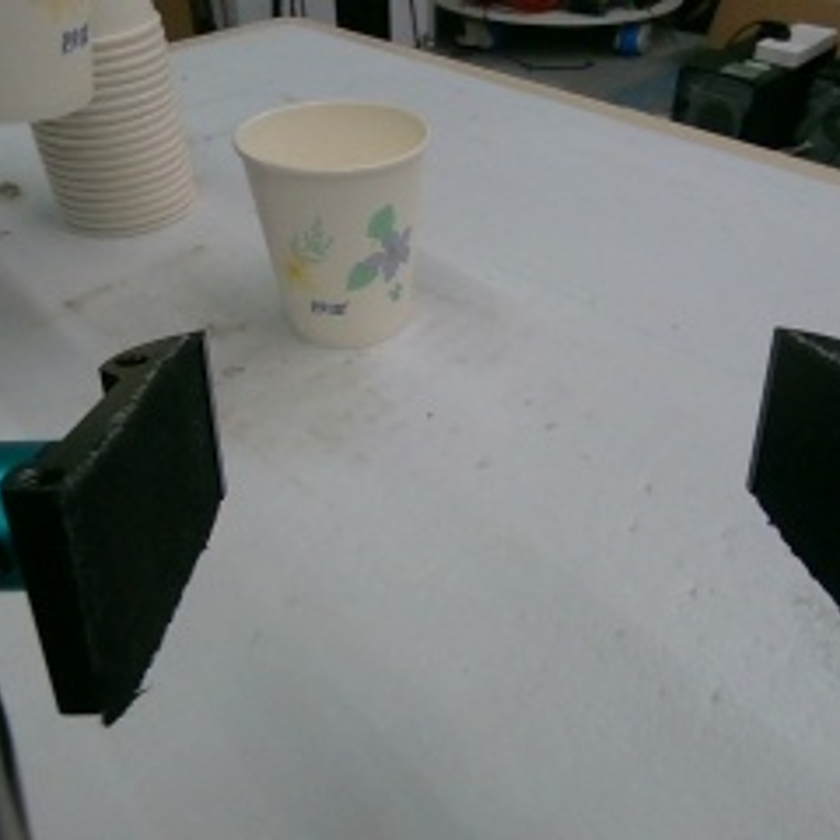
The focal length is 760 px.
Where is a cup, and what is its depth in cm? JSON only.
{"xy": [351, 169], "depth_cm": 25.7}
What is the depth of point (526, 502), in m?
0.249
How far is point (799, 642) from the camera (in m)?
0.210
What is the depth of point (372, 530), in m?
0.241
